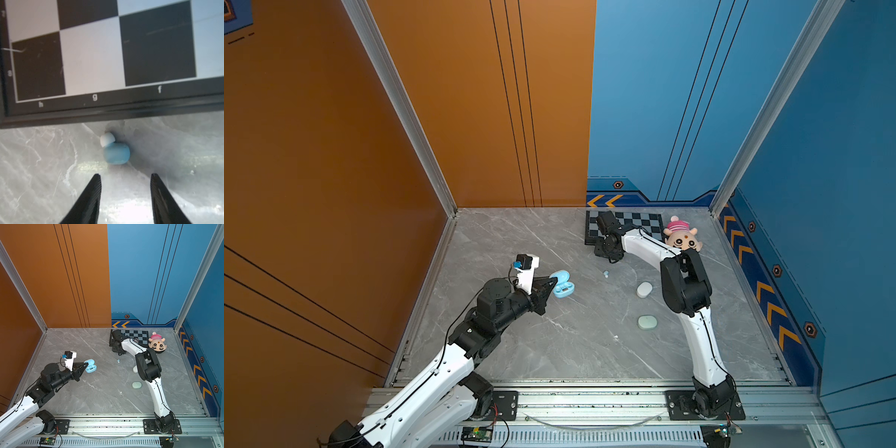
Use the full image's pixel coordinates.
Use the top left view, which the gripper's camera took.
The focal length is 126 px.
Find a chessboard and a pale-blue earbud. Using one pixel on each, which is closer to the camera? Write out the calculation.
Chessboard: at (86, 48), depth ~ 7.2 cm
Pale-blue earbud: at (116, 153), depth ~ 9.7 cm
Comparison: 7.2 < 9.7
Closer to the camera: chessboard
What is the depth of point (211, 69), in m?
0.06
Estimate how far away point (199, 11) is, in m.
0.06
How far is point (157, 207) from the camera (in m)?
0.08
